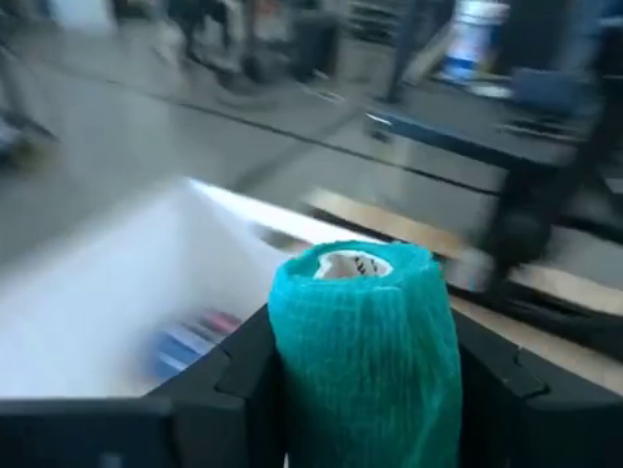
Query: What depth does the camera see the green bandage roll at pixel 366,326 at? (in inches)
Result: Around 2.6 inches
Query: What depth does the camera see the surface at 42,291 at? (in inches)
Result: Around 14.4 inches
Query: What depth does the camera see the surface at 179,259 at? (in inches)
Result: Around 19.6 inches
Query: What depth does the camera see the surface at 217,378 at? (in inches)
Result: Around 2.5 inches
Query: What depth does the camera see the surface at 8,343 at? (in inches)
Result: Around 13.9 inches
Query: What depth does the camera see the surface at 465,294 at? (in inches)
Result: Around 26.5 inches
